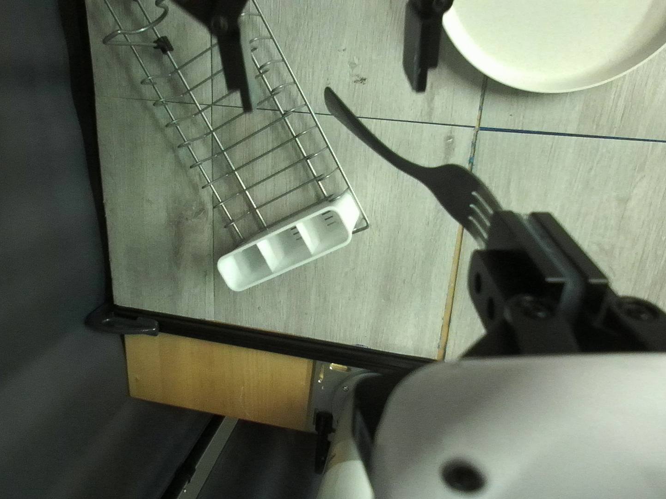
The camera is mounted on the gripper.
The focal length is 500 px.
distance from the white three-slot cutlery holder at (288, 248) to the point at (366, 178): 12.7 cm
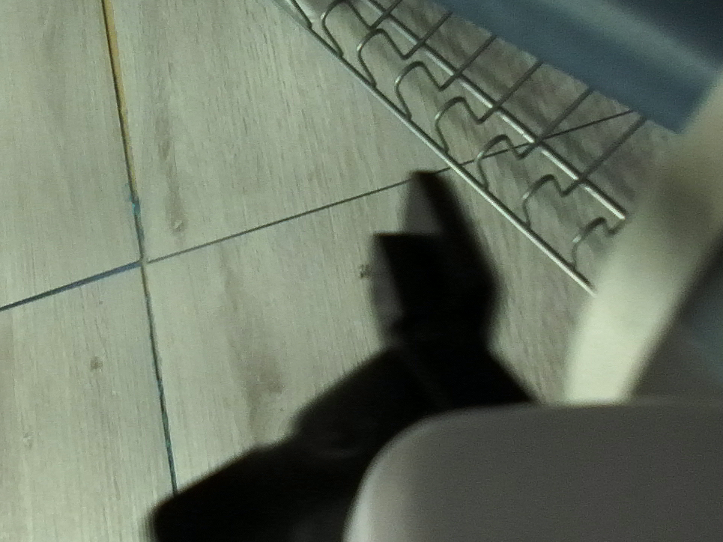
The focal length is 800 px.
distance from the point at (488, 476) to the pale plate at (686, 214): 10.5 cm
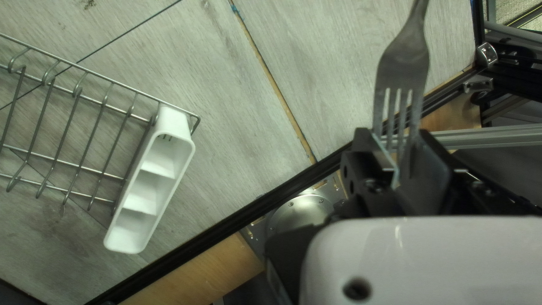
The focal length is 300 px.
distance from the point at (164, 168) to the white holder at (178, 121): 5.5 cm
